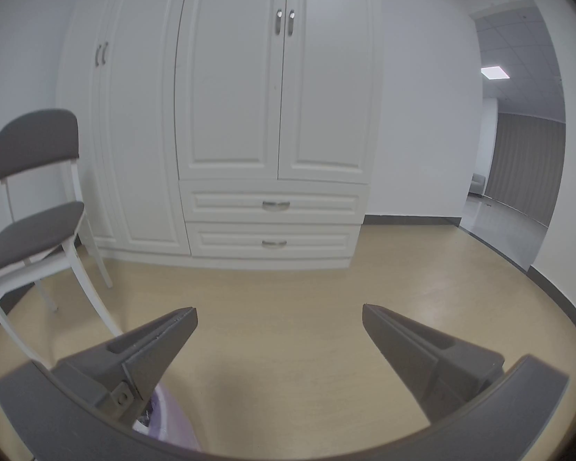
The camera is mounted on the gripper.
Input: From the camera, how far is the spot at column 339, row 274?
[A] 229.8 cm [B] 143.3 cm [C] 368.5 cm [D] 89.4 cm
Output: D
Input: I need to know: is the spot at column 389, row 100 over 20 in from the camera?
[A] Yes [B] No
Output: A
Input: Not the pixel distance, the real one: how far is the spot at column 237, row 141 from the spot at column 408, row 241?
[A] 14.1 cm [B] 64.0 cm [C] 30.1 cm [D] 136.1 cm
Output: D
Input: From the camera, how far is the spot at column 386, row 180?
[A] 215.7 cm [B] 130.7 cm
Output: B
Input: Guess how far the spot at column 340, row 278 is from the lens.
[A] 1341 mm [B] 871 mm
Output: B
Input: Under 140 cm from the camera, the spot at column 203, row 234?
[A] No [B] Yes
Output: B
